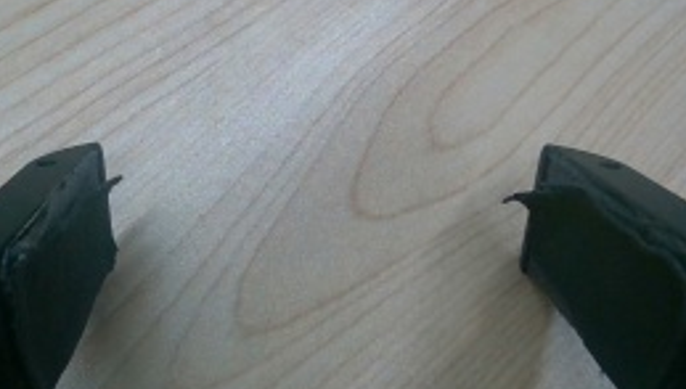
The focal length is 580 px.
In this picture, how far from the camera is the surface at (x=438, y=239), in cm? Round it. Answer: 11 cm
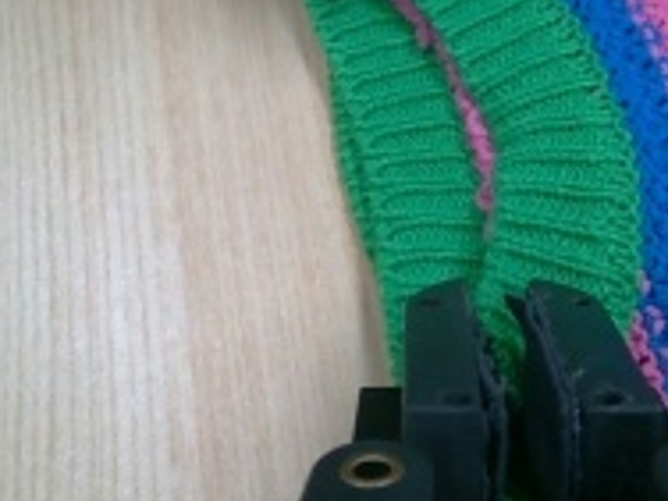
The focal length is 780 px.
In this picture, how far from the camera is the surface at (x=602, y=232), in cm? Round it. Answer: 10 cm
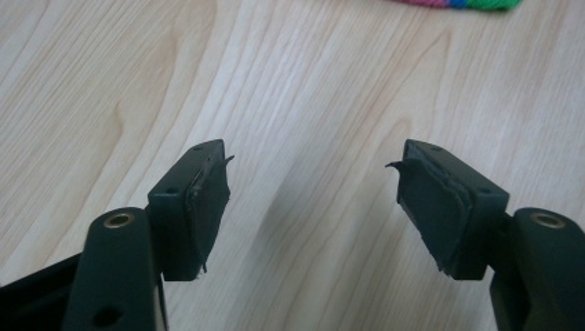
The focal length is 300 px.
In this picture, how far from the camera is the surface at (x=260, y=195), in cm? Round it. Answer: 13 cm
